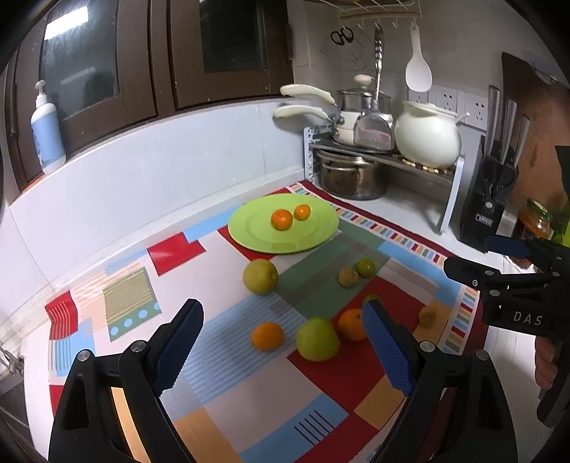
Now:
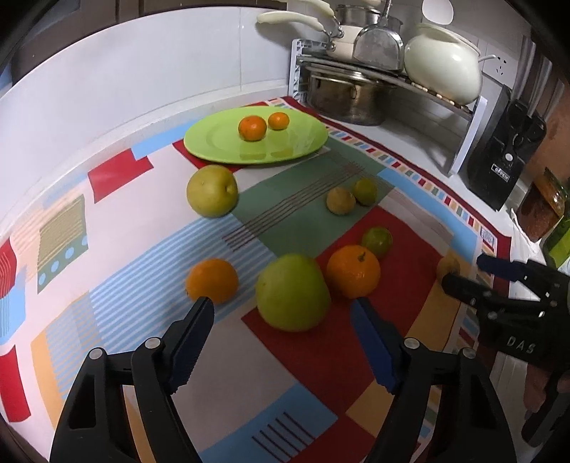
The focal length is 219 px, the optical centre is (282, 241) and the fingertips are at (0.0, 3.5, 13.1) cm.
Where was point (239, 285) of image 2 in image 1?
[285, 337]
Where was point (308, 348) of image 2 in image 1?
[328, 372]
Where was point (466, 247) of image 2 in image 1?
[449, 295]
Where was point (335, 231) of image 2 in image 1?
[344, 299]
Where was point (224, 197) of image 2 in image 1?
[270, 282]
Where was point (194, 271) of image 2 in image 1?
[255, 330]
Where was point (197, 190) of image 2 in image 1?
[251, 278]
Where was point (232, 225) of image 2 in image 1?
[275, 299]
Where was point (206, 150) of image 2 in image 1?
[248, 240]
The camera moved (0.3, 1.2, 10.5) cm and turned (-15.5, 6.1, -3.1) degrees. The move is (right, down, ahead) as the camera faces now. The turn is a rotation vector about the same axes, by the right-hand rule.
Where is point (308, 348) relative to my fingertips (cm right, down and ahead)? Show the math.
In image 1: (328, 372)
Lens distortion: too large to triangulate
Depth ≈ 13.7 cm
Right of the camera ≈ 1.8 cm
Down from the camera ≈ 7.3 cm
From the fingertips = (right, down, depth) - fingertips = (1.8, 7.3, 13.7) - (0.0, 3.5, 13.1) = (1.8, 3.8, 0.6) cm
Between the fingers? no
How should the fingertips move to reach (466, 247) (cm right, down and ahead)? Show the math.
In image 1: (449, 295)
Lens distortion: too large to triangulate
Depth ≈ 20.0 cm
Right of the camera ≈ 22.7 cm
Down from the camera ≈ 0.8 cm
From the fingertips = (right, down, depth) - fingertips = (22.7, 0.8, 20.0) - (0.0, 3.5, 13.1) = (22.7, -2.7, 6.9) cm
Between the fingers? no
